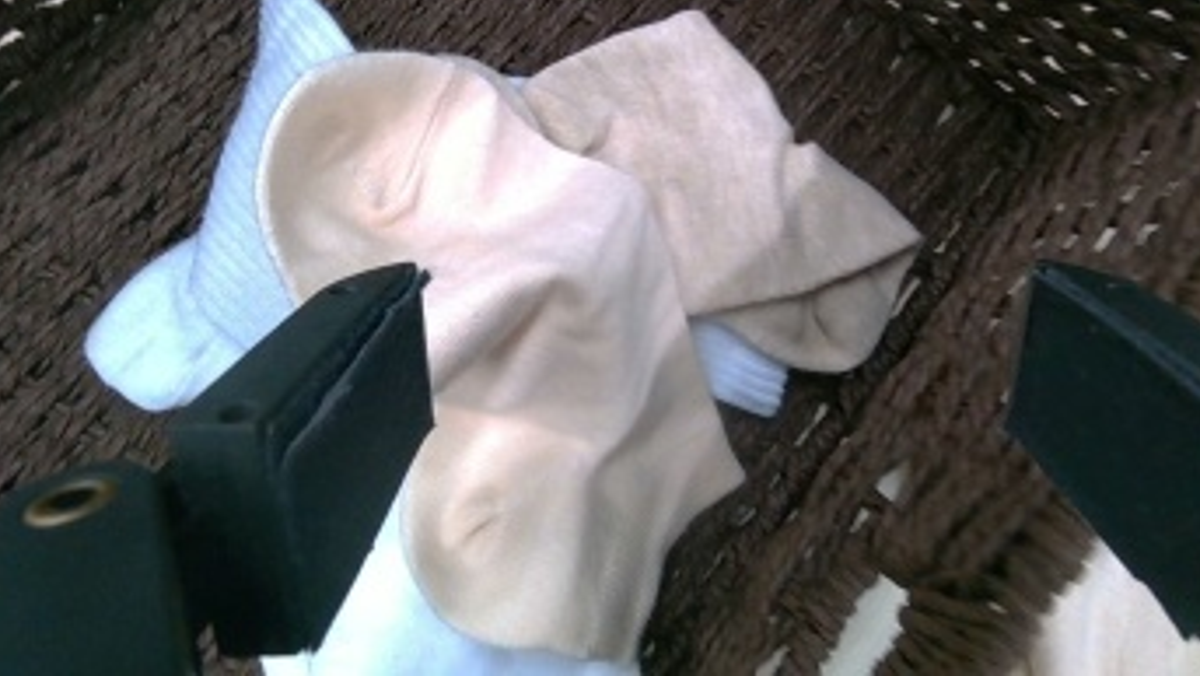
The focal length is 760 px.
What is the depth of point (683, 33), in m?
0.210
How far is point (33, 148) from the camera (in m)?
0.211
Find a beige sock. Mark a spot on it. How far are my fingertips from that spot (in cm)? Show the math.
Where the fingertips would meet: at (712, 306), depth ~ 11.4 cm
Beige sock: at (572, 464), depth ~ 19.4 cm
Ahead = object depth - fingertip depth = 19.4 - 11.4 = 8.0 cm
Right of the fingertips ~ -2.9 cm
Down from the fingertips ~ 4.5 cm
Total distance = sqrt(ahead**2 + right**2 + down**2) = sqrt(8.0**2 + (-2.9)**2 + 4.5**2) = 9.6 cm
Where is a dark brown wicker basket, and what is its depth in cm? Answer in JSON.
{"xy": [1058, 19], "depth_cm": 20.3}
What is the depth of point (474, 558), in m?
0.184
